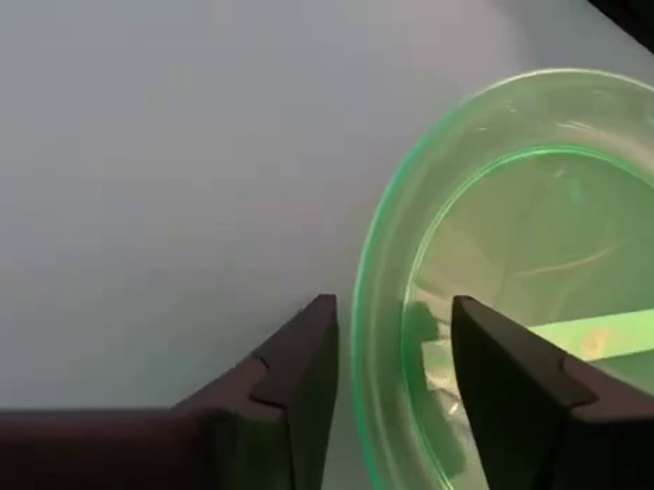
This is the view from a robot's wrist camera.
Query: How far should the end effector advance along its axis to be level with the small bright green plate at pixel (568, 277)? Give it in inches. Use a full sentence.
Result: Ignoring sideways offset, the small bright green plate at pixel (568, 277) is ahead of the fingertips along the gripper's pointing direction by 1.1in.
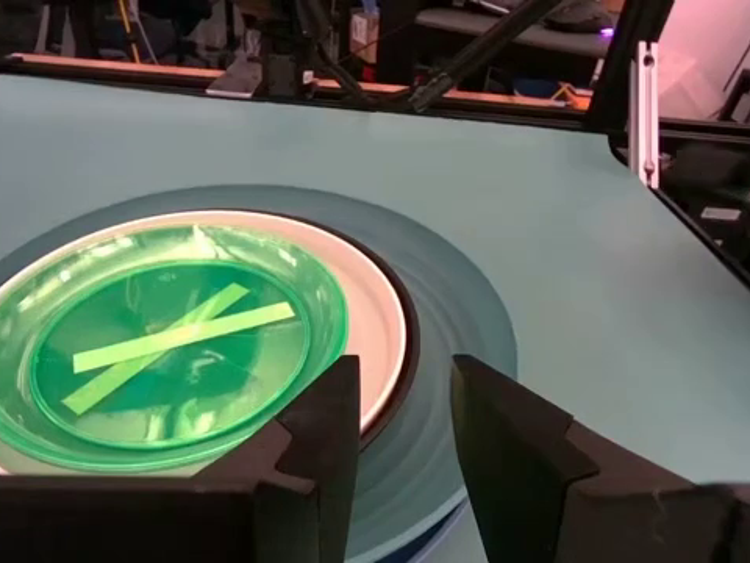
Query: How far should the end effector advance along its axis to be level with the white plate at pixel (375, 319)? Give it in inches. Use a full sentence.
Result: Ignoring sideways offset, the white plate at pixel (375, 319) is ahead of the fingertips along the gripper's pointing direction by 5.0in.
